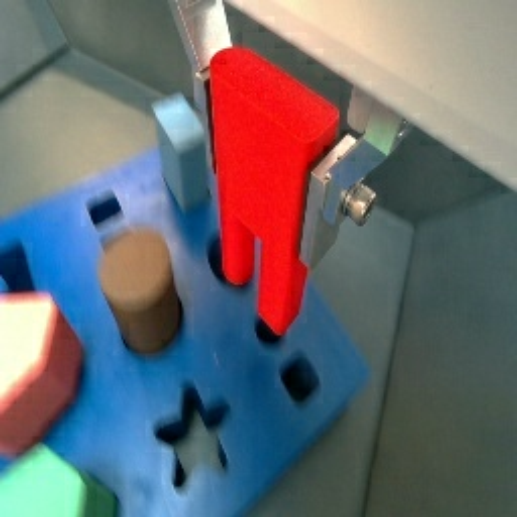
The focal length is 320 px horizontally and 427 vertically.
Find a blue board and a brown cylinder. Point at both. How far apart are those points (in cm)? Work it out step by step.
Blue board: pixel (277, 398), depth ≈ 20.1 cm
Brown cylinder: pixel (136, 267), depth ≈ 17.7 cm
Gap in the image plane ≈ 10.3 cm
Depth gap = 20.1 − 17.7 = 2.4 cm
Straight-line distance = √(gap in the image plane² + depth gap²) = √(10.3² + 2.4²) = 10.6 cm
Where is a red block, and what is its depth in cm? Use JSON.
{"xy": [269, 130], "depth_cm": 10.9}
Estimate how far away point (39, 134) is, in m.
0.361
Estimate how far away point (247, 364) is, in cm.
21.0
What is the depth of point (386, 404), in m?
0.248
